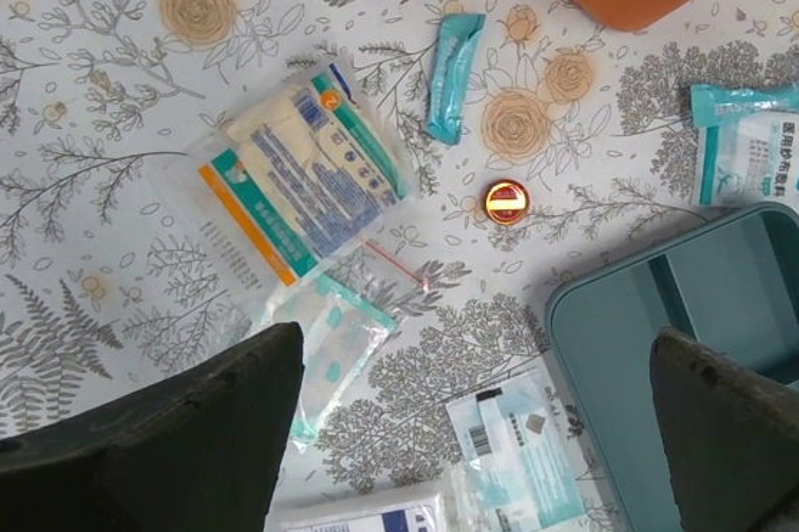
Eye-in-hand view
Should a person facing the camera turn right to look at the white packet at pixel 775,158? Answer: no
With only leftward moves allowed in the camera's view, which of the white packet at pixel 775,158 or the teal packet at pixel 462,26 should be moved to close the gap between them? Answer: the white packet
